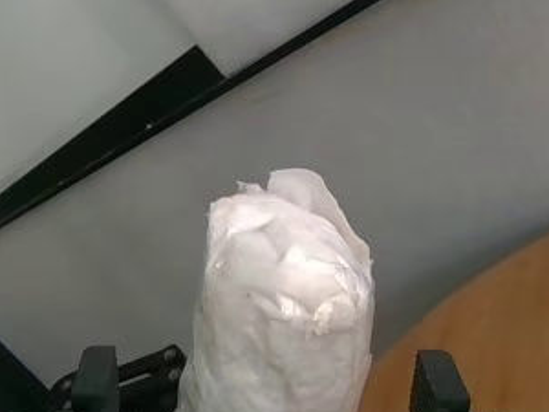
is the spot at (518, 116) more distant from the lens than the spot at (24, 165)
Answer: no
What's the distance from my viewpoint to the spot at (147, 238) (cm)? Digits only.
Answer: 112.7
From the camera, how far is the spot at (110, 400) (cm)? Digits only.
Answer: 15.1
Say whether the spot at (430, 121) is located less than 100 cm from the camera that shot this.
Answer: yes
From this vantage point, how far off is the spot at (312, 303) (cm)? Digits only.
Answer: 16.3
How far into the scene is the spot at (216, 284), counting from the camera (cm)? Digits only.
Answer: 17.7
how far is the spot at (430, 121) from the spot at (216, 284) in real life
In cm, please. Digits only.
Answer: 51.4
